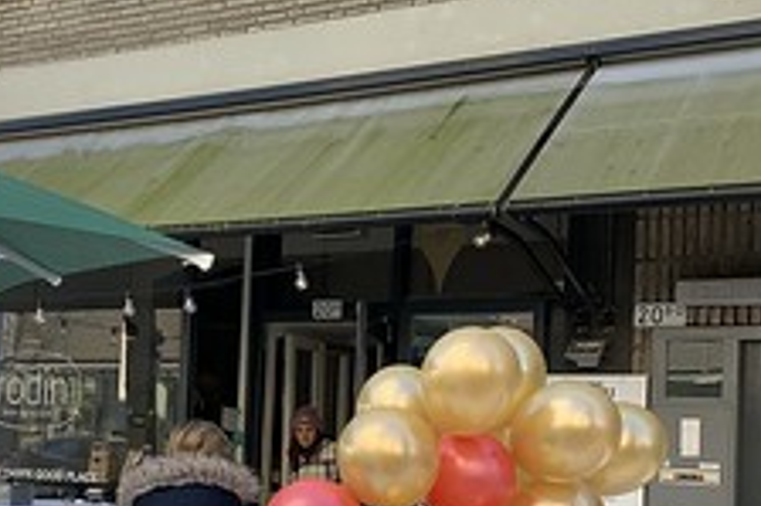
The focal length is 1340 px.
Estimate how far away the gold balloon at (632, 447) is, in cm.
345.5
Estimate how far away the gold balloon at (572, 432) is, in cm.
321.3
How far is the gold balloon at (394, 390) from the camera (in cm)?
325.9
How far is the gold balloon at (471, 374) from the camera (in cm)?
316.2
